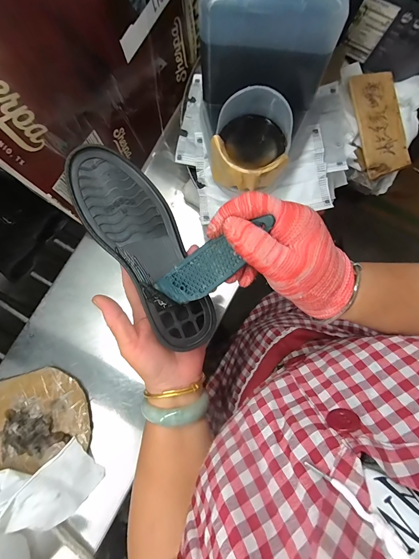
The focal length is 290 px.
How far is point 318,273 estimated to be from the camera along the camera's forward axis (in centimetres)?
20.6

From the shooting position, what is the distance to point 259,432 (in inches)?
9.62

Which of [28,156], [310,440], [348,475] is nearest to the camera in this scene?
[348,475]

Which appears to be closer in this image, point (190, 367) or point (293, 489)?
point (293, 489)

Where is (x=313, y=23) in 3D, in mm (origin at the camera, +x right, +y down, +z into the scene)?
(91, -226, 250)

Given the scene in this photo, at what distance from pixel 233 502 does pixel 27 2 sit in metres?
0.388

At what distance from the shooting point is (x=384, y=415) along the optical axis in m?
0.223

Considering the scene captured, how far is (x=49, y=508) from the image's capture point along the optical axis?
35.1 cm

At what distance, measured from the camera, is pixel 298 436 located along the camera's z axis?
0.224m

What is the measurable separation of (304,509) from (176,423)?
127 millimetres

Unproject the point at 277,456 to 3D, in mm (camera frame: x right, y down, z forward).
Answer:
(52, 136, 224)

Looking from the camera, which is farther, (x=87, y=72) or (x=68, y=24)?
(x=87, y=72)

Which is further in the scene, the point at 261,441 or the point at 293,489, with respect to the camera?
the point at 261,441

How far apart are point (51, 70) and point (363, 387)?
37.8cm

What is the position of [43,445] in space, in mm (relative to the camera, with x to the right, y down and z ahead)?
(-214, 213, 372)

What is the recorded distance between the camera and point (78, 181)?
0.273m

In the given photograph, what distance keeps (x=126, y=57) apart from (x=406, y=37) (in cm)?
36.1

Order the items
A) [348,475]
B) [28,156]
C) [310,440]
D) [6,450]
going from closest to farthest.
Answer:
[348,475], [310,440], [28,156], [6,450]

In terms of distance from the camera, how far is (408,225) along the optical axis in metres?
1.054

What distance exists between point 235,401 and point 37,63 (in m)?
0.429

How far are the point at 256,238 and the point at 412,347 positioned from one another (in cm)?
17.1

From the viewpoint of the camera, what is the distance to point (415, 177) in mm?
849

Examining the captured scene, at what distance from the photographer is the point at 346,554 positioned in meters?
0.171
